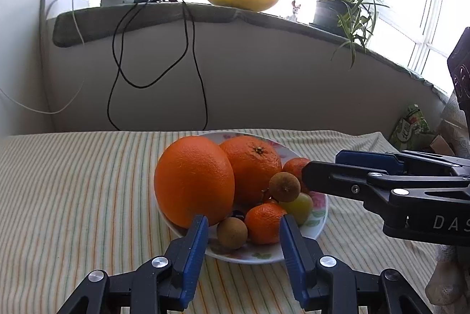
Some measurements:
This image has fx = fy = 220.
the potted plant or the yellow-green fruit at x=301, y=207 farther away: the potted plant
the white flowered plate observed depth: 16.4 cm
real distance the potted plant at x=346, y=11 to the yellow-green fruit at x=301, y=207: 49.8 cm
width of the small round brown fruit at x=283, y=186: 2.7 cm
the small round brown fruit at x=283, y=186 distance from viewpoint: 17.9 cm
